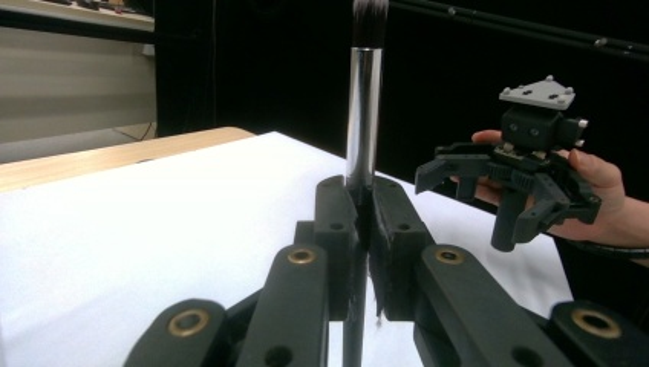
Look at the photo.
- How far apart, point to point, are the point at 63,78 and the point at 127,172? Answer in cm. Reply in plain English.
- Straight-line distance, the point at 63,78 to the point at 127,172: 131.7 cm.
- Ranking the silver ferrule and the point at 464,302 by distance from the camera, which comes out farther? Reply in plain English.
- Comparing the point at 464,302 and the silver ferrule, the more distant object is the silver ferrule.
